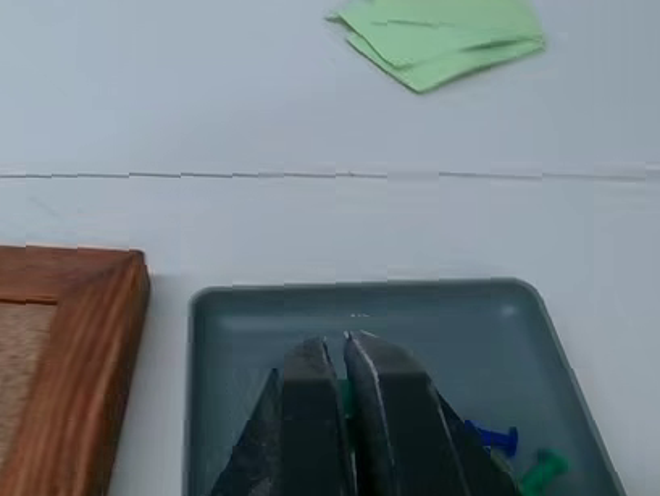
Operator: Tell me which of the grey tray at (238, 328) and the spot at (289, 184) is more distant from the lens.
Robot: the spot at (289, 184)
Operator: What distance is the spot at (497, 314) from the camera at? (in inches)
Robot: around 7.3 inches
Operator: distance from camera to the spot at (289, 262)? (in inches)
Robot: around 7.8 inches
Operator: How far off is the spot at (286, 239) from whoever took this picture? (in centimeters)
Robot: around 20.7 centimeters
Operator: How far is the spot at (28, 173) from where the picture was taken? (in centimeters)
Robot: around 21.6 centimeters
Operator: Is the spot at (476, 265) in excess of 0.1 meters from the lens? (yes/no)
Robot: yes
